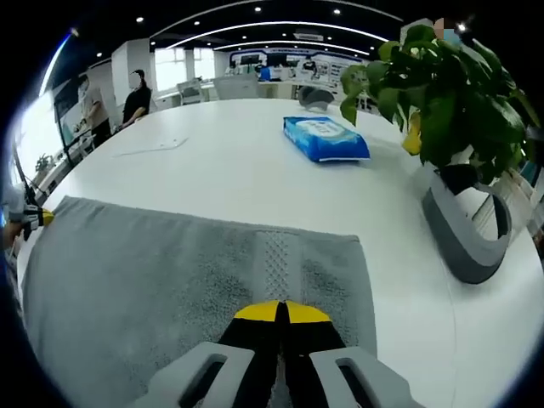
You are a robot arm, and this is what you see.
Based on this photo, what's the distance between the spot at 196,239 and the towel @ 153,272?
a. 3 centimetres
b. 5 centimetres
b. 5 centimetres
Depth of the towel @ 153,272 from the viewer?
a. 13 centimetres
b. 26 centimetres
a. 13 centimetres
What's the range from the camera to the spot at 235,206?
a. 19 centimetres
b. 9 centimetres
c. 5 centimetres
a. 19 centimetres
